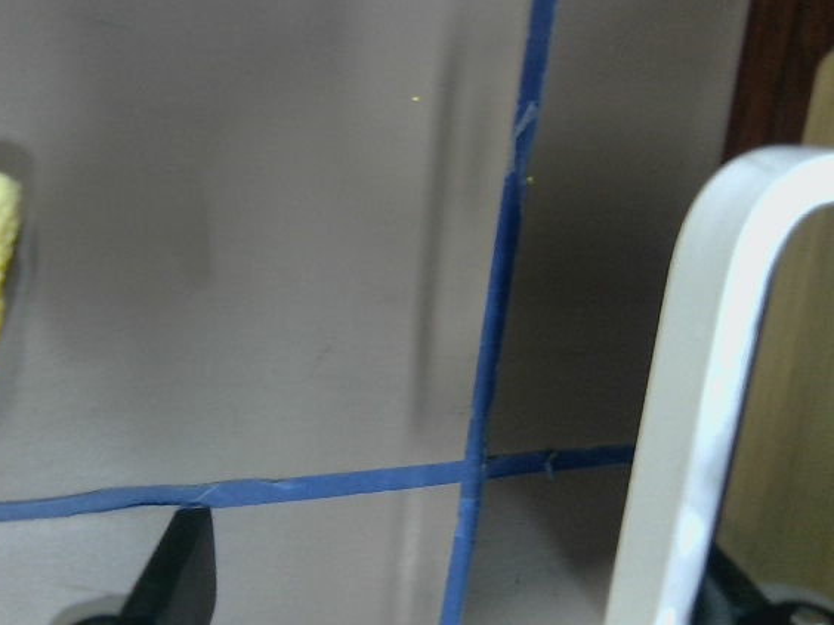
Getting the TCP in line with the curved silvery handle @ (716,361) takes 6.0 cm to the right and 4.1 cm up.
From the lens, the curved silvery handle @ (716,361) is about 14.1 cm away.
